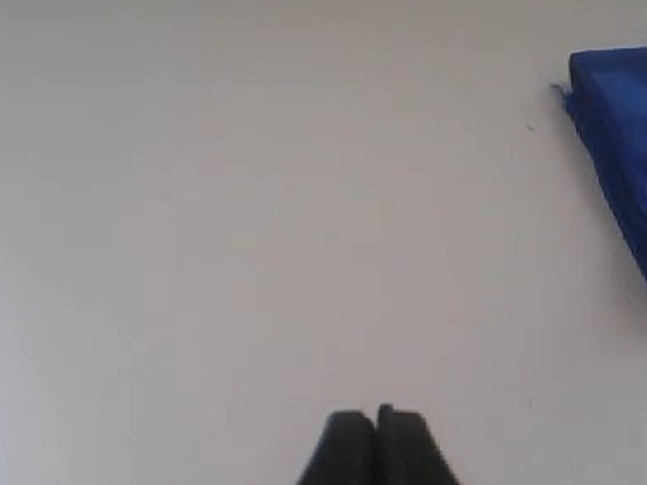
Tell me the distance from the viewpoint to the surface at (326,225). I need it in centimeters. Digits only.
34.0
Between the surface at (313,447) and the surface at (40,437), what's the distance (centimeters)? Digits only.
8.4
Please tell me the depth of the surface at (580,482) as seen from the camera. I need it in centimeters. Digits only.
24.7
